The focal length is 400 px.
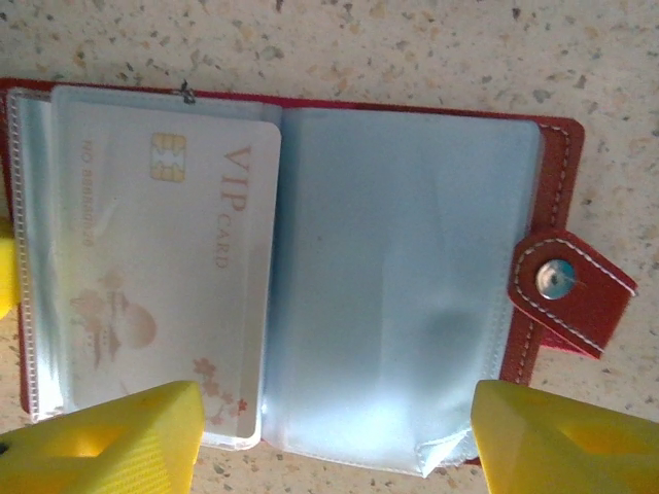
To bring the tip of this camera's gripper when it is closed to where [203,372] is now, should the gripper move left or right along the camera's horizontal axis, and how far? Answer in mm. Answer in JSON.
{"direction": "left", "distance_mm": 36}

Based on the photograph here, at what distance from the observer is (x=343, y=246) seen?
100 millimetres

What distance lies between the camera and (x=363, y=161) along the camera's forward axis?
9.6cm

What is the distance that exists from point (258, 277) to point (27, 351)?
71 millimetres

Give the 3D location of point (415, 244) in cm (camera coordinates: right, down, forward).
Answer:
(2.1, -0.2, 9.9)

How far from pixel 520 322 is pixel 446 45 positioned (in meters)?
0.08

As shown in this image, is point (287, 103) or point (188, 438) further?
point (287, 103)

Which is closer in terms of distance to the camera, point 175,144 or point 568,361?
point 175,144

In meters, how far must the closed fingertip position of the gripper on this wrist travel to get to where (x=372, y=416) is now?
0.02

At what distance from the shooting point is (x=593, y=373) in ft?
0.39

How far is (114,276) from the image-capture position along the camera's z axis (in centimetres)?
10.6

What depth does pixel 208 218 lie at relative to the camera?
10.0 centimetres

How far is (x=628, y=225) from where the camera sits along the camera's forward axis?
0.11m

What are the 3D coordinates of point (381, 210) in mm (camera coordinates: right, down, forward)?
(12, -10, 98)

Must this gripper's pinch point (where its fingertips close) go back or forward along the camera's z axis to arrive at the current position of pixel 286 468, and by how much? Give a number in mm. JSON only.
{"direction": "forward", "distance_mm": 41}

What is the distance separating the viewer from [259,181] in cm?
9.8

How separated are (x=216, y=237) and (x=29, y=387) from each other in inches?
2.90

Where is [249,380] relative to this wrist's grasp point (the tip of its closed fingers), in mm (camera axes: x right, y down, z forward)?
(-23, 0, 16)

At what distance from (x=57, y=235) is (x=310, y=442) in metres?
0.09

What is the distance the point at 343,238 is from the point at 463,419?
5.9cm

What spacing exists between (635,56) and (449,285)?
0.07 metres

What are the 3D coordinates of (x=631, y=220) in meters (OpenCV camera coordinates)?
(0.082, -0.008, 0.108)

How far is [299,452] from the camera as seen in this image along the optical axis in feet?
0.38

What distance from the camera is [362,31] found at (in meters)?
0.10
